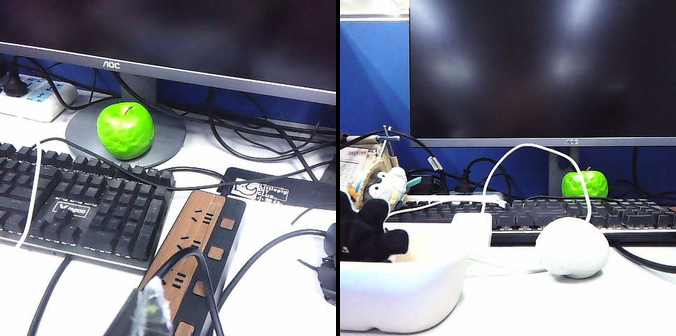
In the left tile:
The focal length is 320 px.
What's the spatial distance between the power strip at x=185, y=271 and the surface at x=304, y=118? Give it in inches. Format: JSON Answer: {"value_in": 15.5}
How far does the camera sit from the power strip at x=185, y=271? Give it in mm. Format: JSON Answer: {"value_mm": 310}
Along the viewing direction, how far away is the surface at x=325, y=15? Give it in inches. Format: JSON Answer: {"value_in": 12.6}
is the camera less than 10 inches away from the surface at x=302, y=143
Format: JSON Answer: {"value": false}
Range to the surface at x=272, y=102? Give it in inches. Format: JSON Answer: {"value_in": 22.2}
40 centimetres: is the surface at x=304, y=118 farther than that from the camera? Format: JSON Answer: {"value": true}
